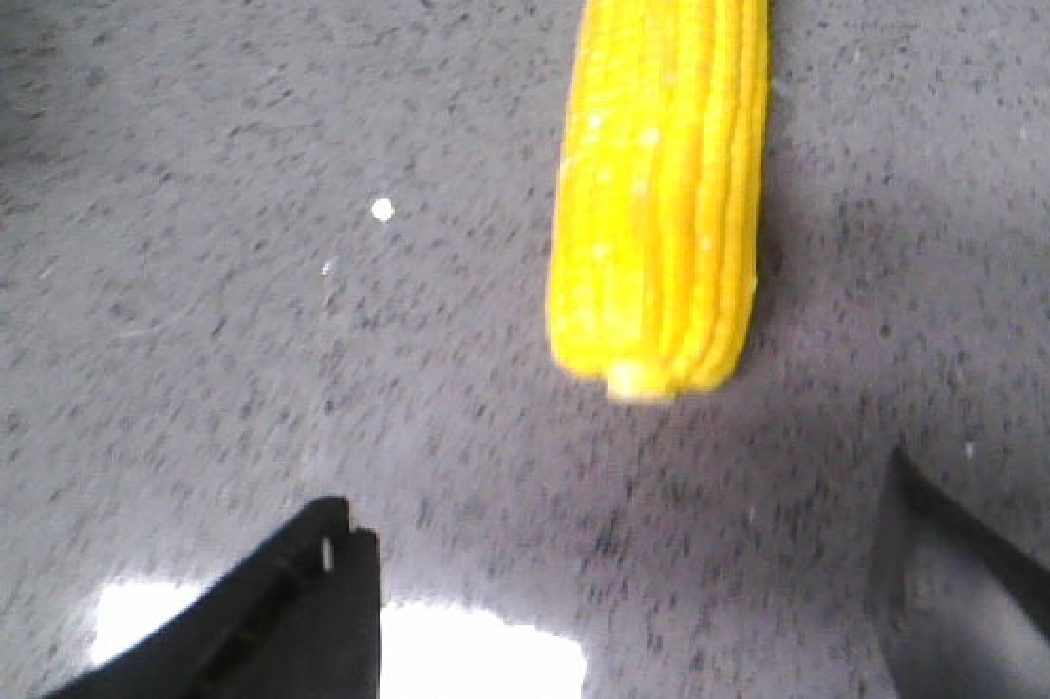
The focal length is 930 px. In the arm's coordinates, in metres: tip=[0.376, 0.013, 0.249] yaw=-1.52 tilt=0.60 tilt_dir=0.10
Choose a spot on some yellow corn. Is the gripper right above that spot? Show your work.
Yellow corn: at (652, 272)
Spot straight below the gripper: (641, 543)
Error right in the picture ~ 0.005 m
Error up in the picture ~ 0.061 m
Picture right, in the arm's axes = (cos(yaw), sin(yaw)) = (cos(-1.52), sin(-1.52)) = (0.051, -0.999)
Picture up, in the arm's axes = (-sin(yaw), cos(yaw)) = (0.999, 0.051)
Move = error right * picture right + error up * picture up = 0.005 * (0.051, -0.999) + 0.061 * (0.999, 0.051) = (0.061, -0.002) m
Target = tip + move = (0.376, 0.013) + (0.061, -0.002) = (0.437, 0.011) m
Distance to move = sqrt(0.061**2 + (-0.002)**2) = 0.061 m
Lined up (within 0.02 m)? 0.061 >= 0.02, so no
